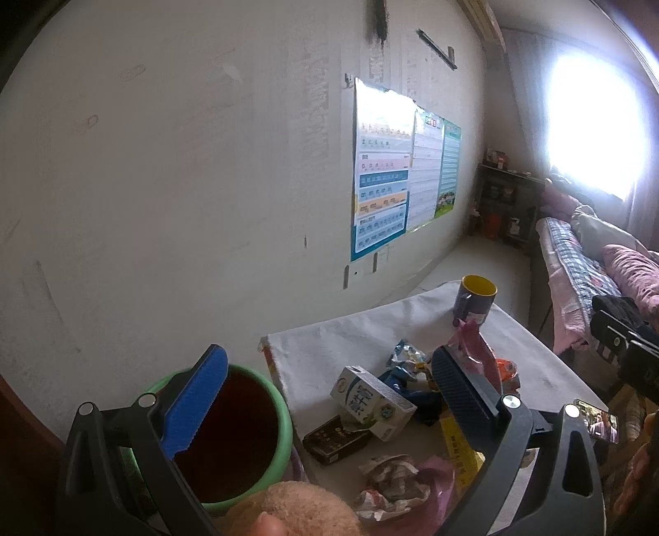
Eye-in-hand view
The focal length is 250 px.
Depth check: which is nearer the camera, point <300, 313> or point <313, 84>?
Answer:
point <313, 84>
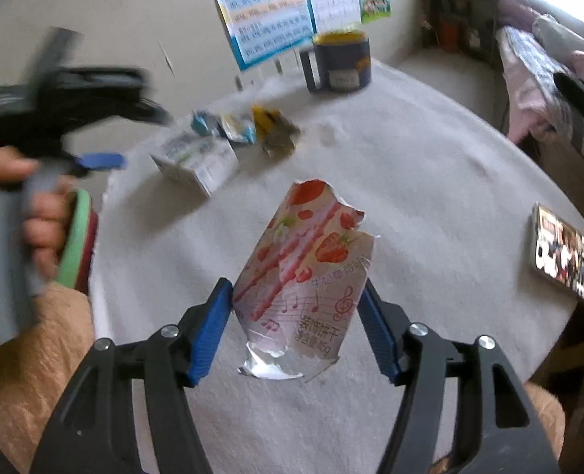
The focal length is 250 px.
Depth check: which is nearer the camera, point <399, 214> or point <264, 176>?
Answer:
point <399, 214>
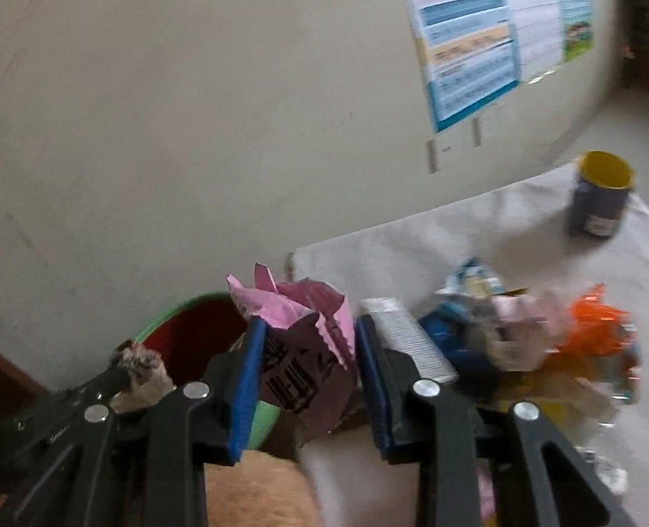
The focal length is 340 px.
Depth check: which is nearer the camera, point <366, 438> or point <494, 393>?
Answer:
point <494, 393>
